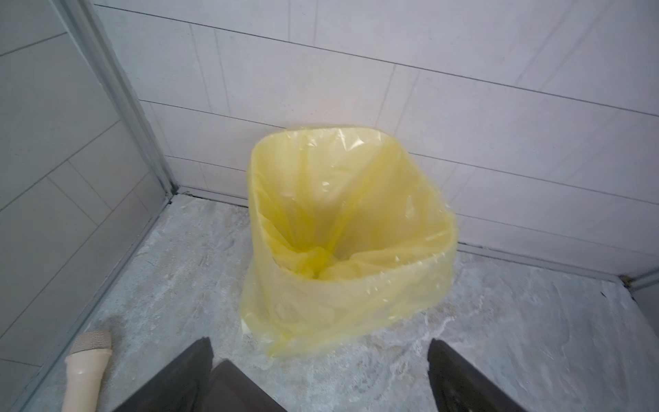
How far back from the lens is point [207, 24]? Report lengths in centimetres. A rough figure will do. 34 centimetres.
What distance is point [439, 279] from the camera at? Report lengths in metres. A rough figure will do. 0.23 metres.
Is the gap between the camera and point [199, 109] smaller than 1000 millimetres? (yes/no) Yes.
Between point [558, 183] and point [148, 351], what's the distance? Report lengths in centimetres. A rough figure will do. 78 centimetres.
